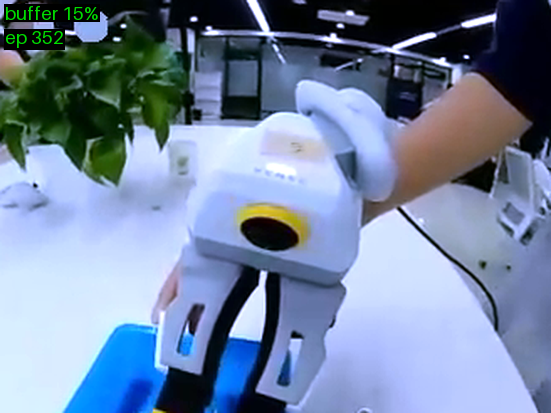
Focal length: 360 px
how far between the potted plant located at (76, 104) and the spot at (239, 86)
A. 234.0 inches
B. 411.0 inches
A.
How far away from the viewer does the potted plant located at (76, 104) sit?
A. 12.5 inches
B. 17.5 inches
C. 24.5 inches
B.
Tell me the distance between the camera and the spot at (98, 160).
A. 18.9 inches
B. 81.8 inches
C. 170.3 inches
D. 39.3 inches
A.
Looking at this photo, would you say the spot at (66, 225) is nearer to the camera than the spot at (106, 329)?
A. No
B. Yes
A.
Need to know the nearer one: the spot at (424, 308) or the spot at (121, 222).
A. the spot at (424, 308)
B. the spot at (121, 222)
A.
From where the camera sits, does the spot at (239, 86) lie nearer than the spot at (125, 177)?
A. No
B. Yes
A.
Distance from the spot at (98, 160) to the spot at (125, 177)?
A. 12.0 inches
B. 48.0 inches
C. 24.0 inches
A.
